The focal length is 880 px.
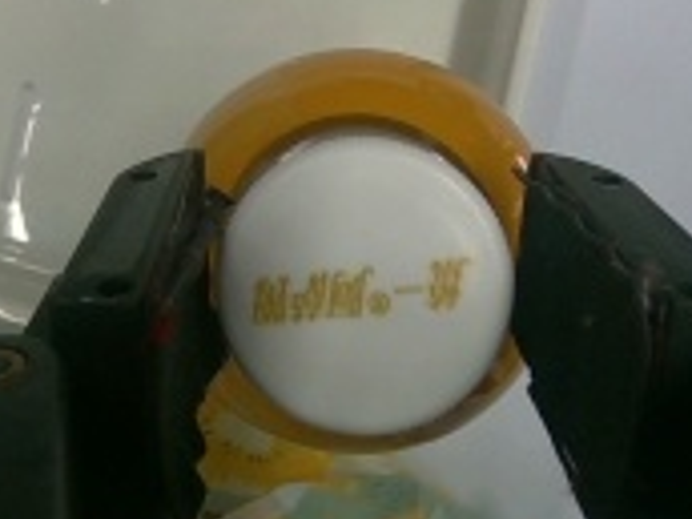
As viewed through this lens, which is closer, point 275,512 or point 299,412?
point 299,412

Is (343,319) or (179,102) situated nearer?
(343,319)

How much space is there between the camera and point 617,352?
0.082 metres

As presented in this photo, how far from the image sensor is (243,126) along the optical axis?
0.367ft

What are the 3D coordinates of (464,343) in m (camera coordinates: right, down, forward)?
(0.013, 0.009, 0.098)

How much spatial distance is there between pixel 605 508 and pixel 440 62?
0.598ft

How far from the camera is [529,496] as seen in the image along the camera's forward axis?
10.28 inches

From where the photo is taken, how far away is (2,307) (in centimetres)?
22.5

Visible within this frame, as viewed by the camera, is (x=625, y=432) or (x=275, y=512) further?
(x=275, y=512)

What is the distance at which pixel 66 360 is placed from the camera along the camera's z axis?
3.01 inches

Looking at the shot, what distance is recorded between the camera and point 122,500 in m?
0.081

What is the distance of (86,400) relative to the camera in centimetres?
7.8

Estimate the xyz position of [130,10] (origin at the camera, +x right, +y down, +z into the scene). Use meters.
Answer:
(-0.063, -0.072, 0.246)

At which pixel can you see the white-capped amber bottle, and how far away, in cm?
(360, 291), 9.7 cm

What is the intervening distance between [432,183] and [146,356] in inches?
1.46

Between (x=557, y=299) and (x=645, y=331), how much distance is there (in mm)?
17

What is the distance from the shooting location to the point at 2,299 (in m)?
0.228
